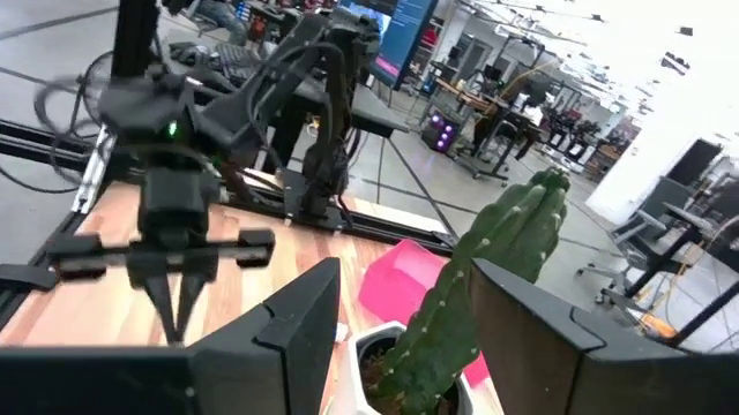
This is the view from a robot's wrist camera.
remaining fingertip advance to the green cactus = 16.1 centimetres
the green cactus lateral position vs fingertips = Right: 9.6 centimetres
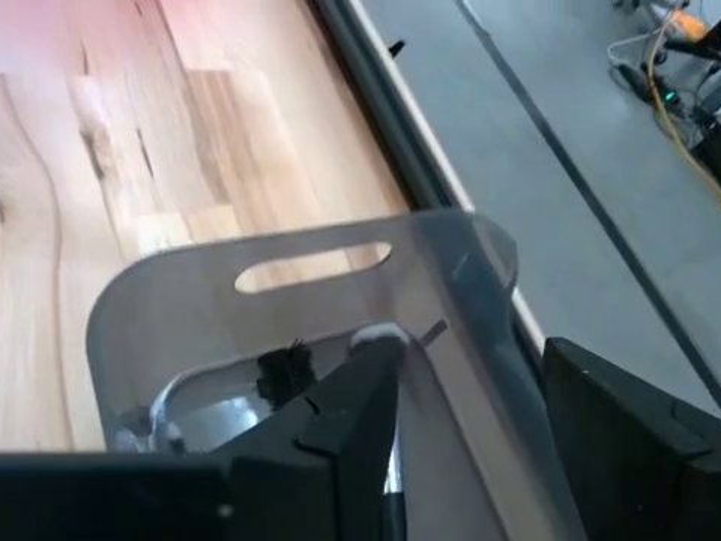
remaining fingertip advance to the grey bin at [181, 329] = 5.5 centimetres
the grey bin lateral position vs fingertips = Left: 9.6 centimetres
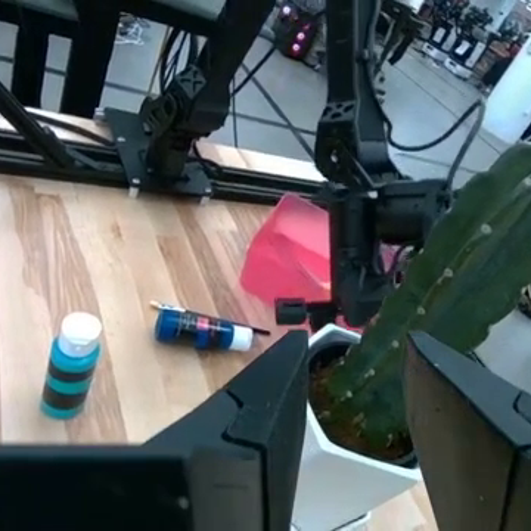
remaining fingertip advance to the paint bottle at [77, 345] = 21.4 centimetres
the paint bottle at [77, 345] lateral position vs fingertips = Left: 18.3 centimetres
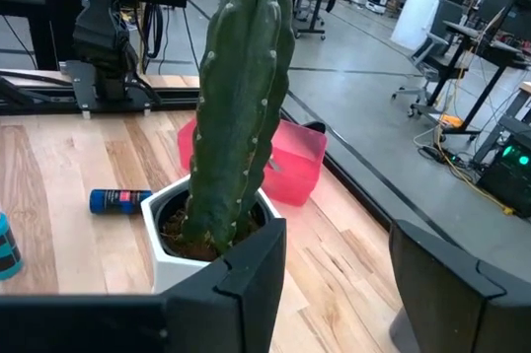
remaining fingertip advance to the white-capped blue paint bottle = 19.5 centimetres
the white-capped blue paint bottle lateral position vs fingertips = Left: 33.3 centimetres
